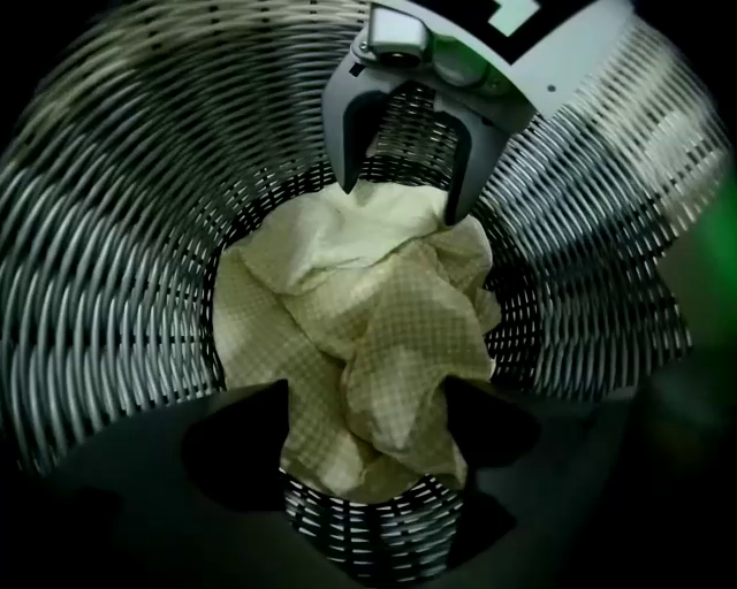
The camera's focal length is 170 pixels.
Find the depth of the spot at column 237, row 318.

11.6 cm.

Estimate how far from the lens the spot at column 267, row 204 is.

16.2 cm.

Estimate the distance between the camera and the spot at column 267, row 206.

16.4 cm.

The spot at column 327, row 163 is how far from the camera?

17.1 cm.

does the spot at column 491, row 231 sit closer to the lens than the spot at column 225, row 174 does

No.

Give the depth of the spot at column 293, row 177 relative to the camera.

16.1 cm.

